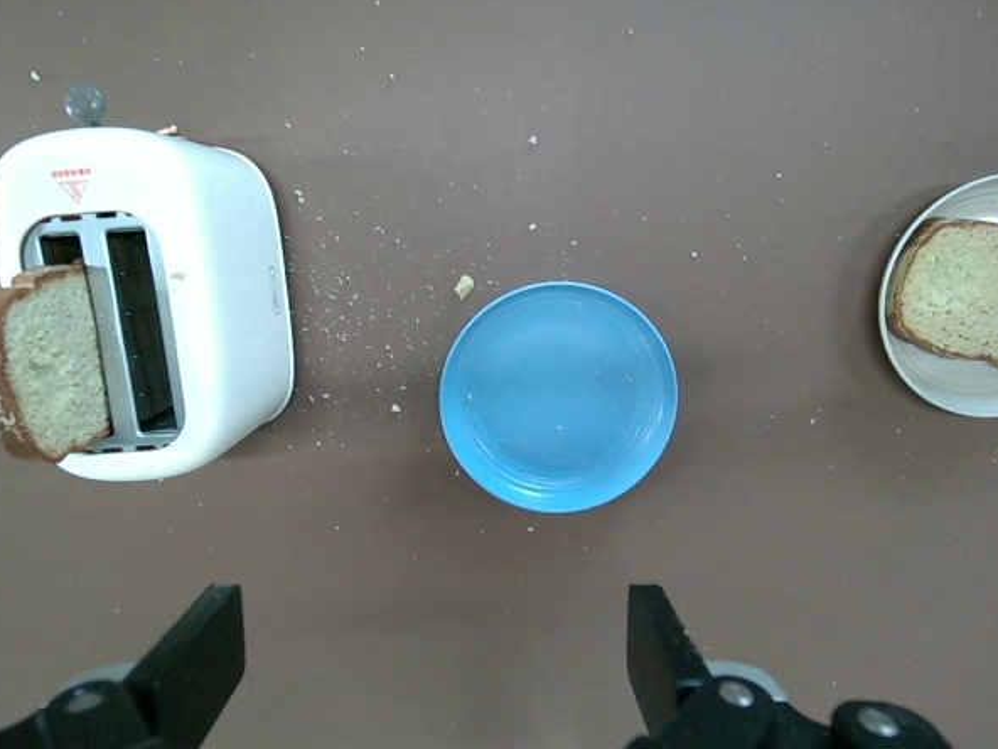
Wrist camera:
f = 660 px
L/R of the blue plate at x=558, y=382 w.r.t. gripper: right
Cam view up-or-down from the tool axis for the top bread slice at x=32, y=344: up
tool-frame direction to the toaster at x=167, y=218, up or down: up
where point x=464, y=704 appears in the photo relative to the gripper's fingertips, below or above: below
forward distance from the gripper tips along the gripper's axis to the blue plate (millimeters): 395
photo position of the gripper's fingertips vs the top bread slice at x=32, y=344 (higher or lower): lower
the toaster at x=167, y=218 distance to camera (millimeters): 387
